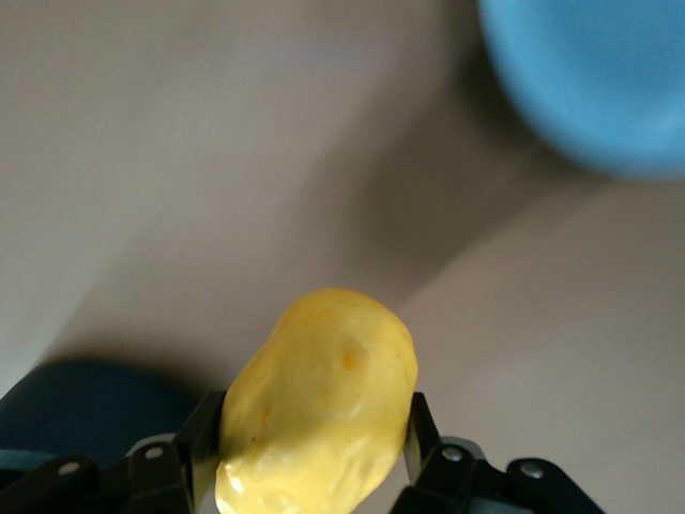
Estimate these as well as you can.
### Length of the straight line joining the point at (324,38) and the potato at (322,407)?
They're about 166 millimetres apart.

### hey which is further back, the potato at (322,407) or the point at (162,36)
The point at (162,36) sits farther back.

### How far apart are the point at (181,149) and the point at (162,36) in real space, point to point?
54 millimetres

### Estimate the distance between the camera and the point at (506,16).
Maybe 173 millimetres.

